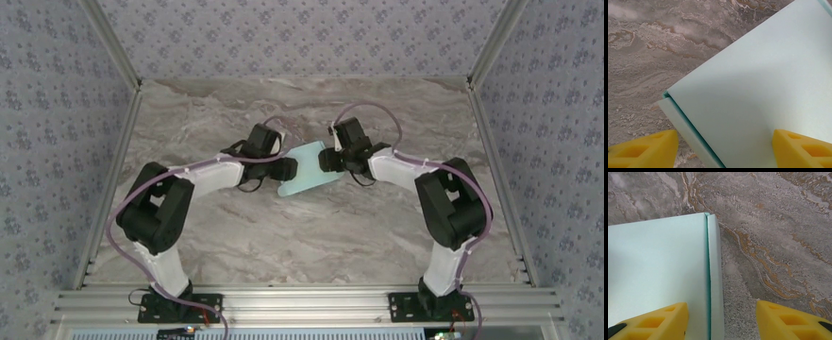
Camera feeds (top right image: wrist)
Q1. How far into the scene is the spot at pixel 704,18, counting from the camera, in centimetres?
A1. 14.3 cm

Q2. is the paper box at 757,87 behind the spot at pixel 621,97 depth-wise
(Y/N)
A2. N

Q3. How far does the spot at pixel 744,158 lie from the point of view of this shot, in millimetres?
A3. 91 mm

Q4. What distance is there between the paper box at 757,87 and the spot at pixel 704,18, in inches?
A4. 3.6 in

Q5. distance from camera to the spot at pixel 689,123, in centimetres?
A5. 8.8 cm

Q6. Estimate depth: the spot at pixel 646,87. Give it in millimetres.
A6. 125 mm

